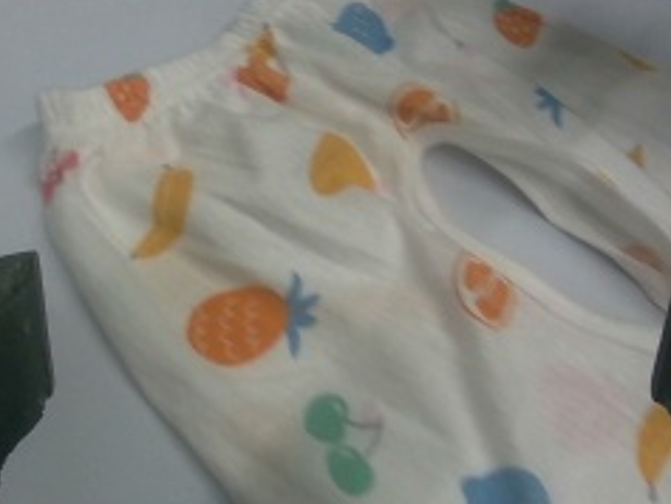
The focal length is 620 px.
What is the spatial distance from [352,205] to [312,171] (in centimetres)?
2.3

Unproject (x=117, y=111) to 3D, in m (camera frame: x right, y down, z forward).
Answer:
(-0.083, -0.053, 0.228)

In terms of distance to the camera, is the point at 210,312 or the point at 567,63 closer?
the point at 210,312

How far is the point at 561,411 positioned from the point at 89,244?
157 millimetres

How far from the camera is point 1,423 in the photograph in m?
0.071

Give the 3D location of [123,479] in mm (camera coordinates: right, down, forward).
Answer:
(-56, 61, 159)

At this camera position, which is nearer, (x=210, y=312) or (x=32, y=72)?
(x=210, y=312)

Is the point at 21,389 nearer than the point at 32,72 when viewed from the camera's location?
Yes

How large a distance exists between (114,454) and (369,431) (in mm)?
71

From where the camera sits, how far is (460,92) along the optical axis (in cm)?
26.3

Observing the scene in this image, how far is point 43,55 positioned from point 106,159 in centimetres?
6.2

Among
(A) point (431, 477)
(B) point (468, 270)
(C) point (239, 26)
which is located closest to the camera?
(A) point (431, 477)

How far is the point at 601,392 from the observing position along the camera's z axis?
0.195 metres

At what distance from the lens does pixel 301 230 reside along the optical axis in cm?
21.1

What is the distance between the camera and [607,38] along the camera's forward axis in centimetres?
32.9

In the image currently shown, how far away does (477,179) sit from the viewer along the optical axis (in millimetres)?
247

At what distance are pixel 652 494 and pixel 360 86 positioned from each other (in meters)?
0.182

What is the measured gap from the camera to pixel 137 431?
167mm

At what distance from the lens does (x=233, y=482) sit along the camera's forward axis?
0.540 feet

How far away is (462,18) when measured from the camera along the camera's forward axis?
312 mm

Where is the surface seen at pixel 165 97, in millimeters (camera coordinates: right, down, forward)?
(-67, -61, 238)

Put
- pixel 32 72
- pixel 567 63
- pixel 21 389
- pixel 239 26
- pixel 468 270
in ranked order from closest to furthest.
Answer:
pixel 21 389 < pixel 468 270 < pixel 32 72 < pixel 239 26 < pixel 567 63

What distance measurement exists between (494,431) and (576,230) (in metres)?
0.096
